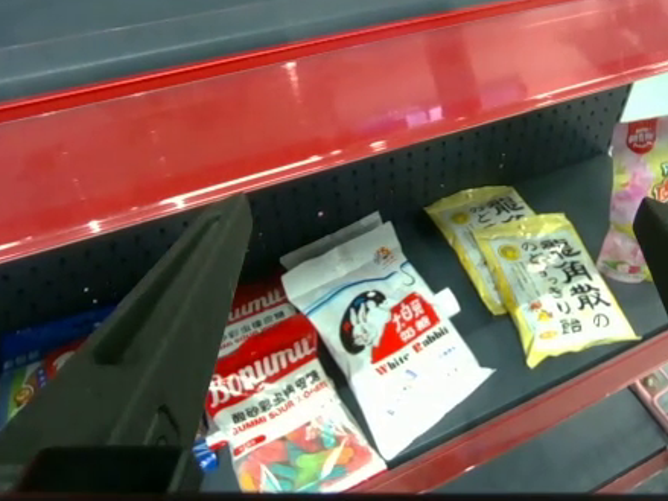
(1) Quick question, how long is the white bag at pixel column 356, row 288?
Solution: Roughly 21.5 cm
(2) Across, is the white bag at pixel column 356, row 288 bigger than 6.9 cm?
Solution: Yep
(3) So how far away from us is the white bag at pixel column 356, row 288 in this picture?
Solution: Roughly 54.5 cm
